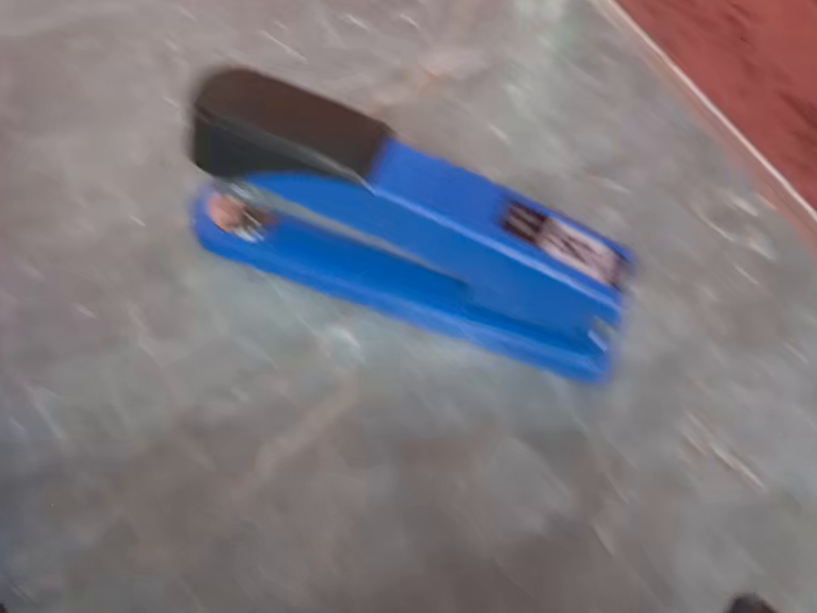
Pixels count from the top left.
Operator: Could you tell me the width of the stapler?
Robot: Roughly 0.052m.
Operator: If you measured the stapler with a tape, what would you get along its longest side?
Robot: About 0.138m, I think.
